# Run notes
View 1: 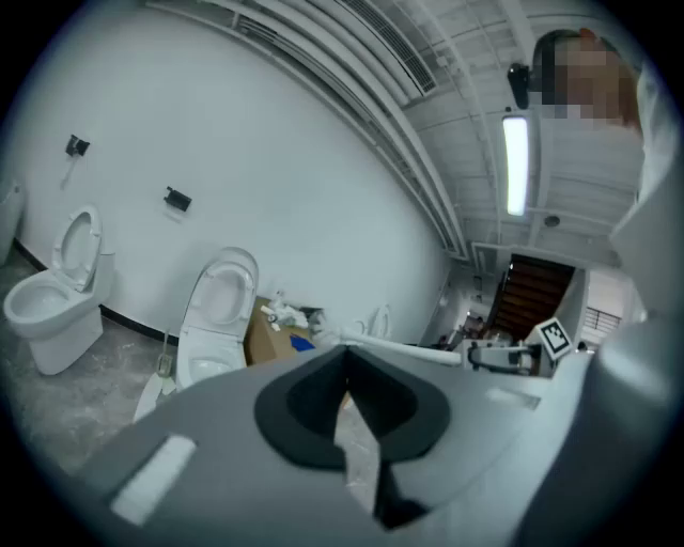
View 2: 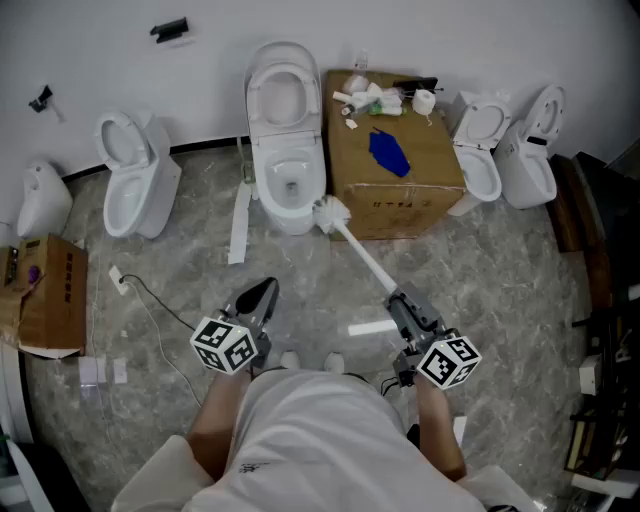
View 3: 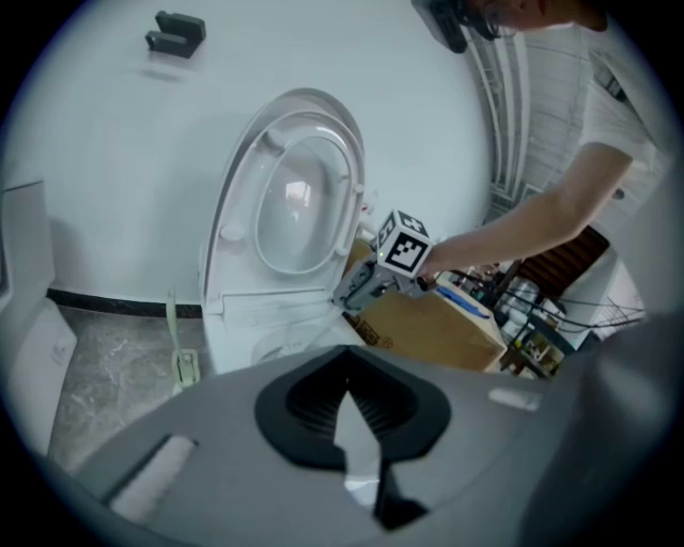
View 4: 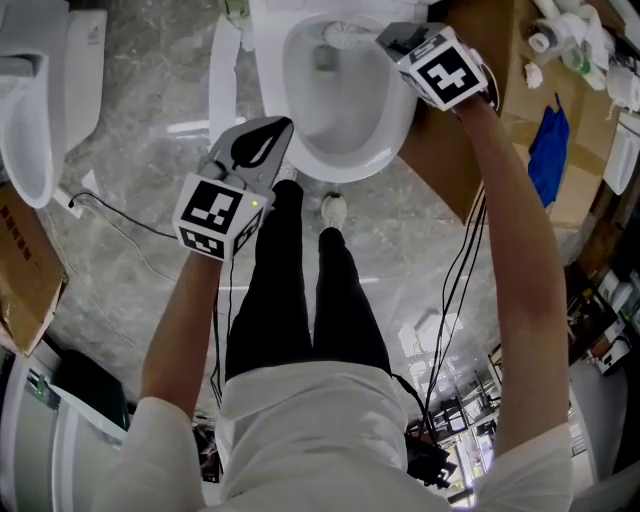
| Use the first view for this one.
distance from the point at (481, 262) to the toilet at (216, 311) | 464 cm |
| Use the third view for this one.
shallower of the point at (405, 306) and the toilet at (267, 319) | the toilet at (267, 319) |
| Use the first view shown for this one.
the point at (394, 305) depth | 244 cm |
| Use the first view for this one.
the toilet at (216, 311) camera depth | 81 cm |
